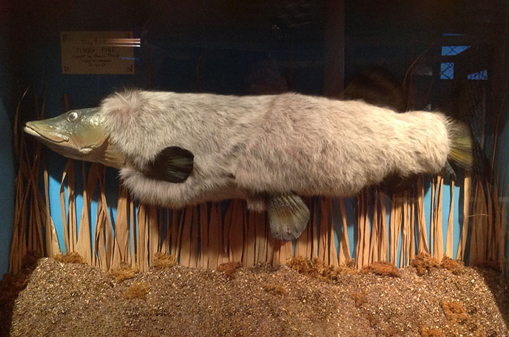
Where along the depth axis is the taxidermy fish mount, counting from the camera? Round it. Tell me briefly.

66 cm, roughly.

need distance the taxidermy fish mount at (255,148) to the dried reed stalk at (465,217)
Round it. Tell me briefly.

~42 cm

Find the distance between the spot at (250,270) and the camera. Round it. Tell me briefly.

I'd estimate 77 cm.

